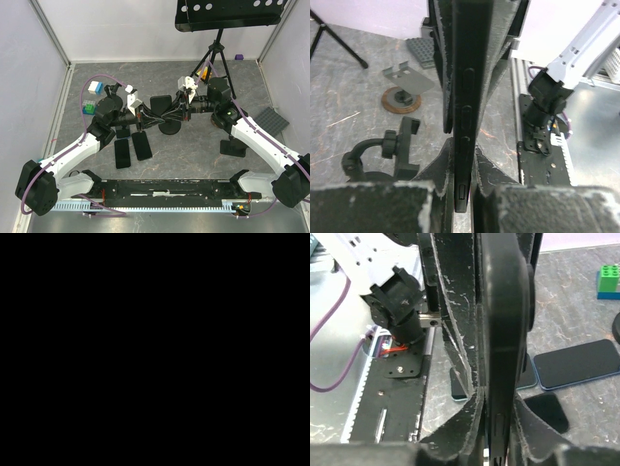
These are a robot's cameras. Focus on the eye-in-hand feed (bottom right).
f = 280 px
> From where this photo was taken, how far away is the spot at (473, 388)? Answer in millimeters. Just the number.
164
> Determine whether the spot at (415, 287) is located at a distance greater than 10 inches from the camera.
Yes
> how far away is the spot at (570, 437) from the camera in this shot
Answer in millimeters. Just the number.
401
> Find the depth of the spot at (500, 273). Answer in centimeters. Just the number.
6.1
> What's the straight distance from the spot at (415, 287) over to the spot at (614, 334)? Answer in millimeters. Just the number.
360
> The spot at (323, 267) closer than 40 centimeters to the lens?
No
